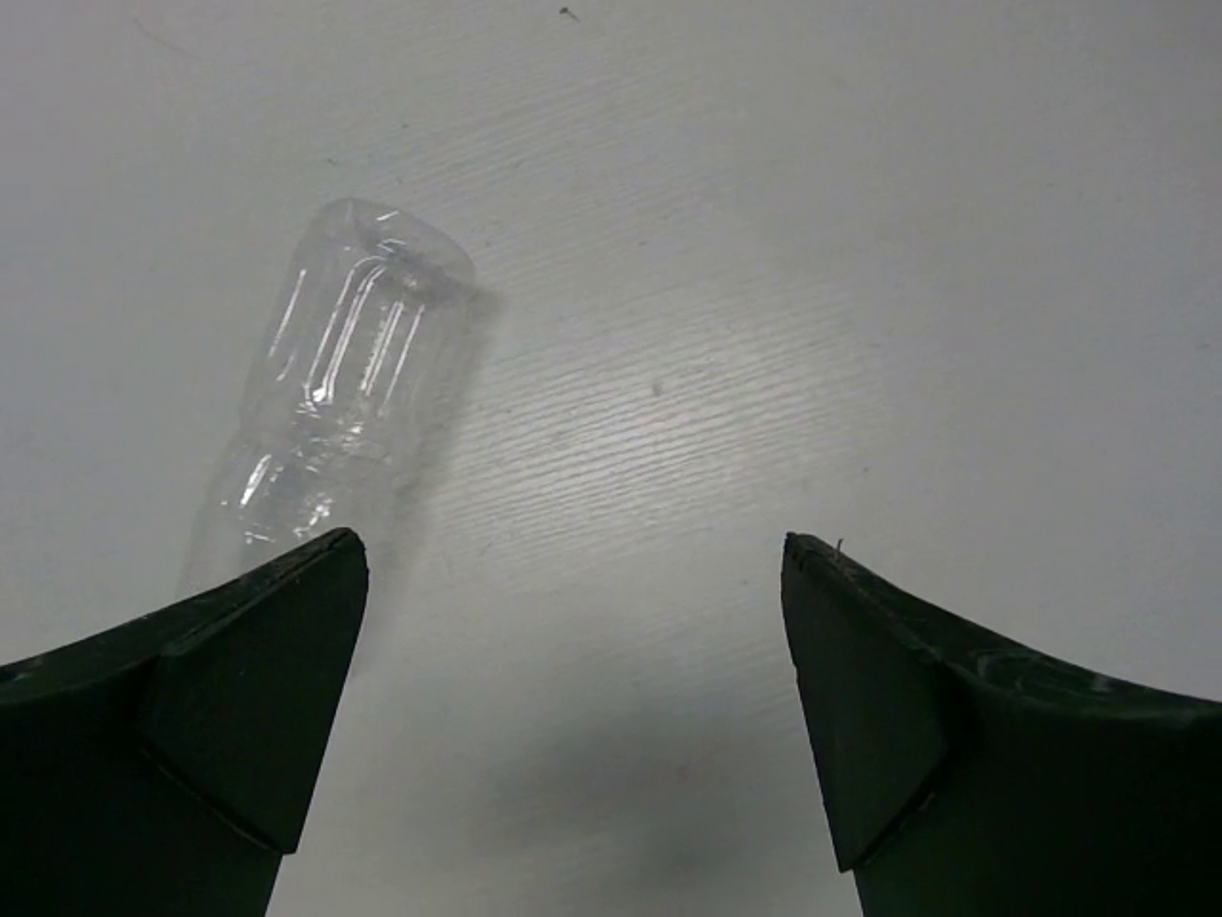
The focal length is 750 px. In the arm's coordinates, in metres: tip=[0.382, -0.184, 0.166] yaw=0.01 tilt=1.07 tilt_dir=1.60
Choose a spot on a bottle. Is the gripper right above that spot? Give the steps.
Bottle: at (350, 381)
Where the gripper would land: (604, 576)
Error right in the picture ≈ -0.107 m
Error up in the picture ≈ 0.081 m
Picture right, in the arm's axes = (cos(yaw), sin(yaw)) = (cos(0.01), sin(0.01)) = (1.000, 0.010)
Picture up, in the arm's axes = (-sin(yaw), cos(yaw)) = (-0.010, 1.000)
Move = error right * picture right + error up * picture up = -0.107 * (1.000, 0.010) + 0.081 * (-0.010, 1.000) = (-0.108, 0.080) m
New position = tip + move = (0.382, -0.184) + (-0.108, 0.080) = (0.274, -0.104) m
Distance to move = sqrt((-0.108)^2 + 0.080^2) = 0.134 m
Lined up (within 0.02 m)? 0.134 >= 0.02, so no
